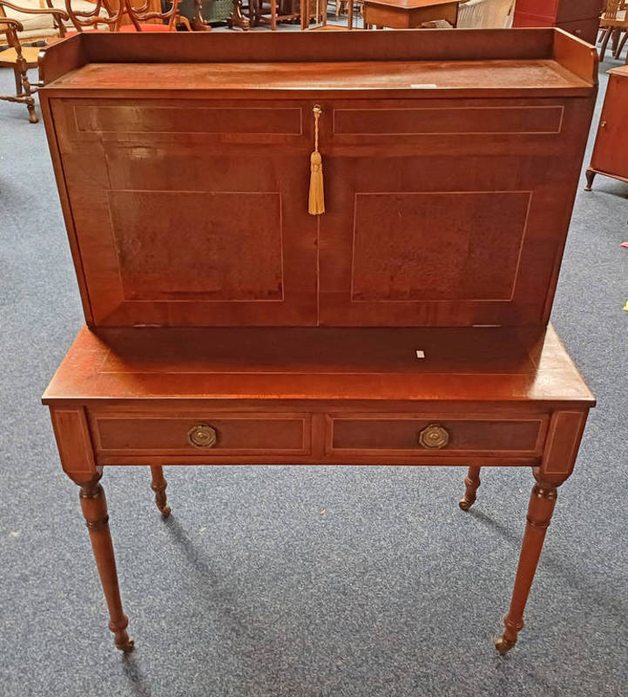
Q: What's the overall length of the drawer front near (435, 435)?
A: 1.1 ft
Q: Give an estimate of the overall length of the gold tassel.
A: 0.6 ft
